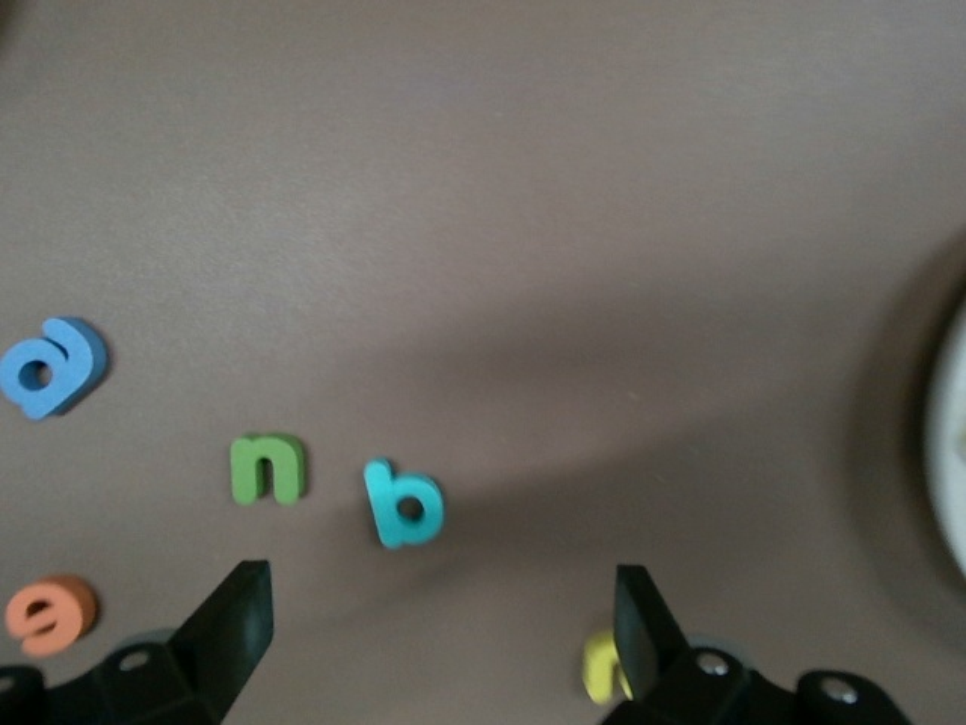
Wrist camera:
<question>If this shot were printed on clear film and looked at from the back, would the yellow letter at x=606, y=665 appear on the left or right of the green u-shaped letter at x=270, y=468?
[A] right
[B] left</question>
<answer>[B] left</answer>
<question>If a box is put right beside the yellow letter at x=606, y=665 on its right-hand side in the picture, is it horizontally closer to the green u-shaped letter at x=270, y=468 than the yellow letter at x=606, y=665 is?
[A] no
[B] yes</question>
<answer>[A] no</answer>
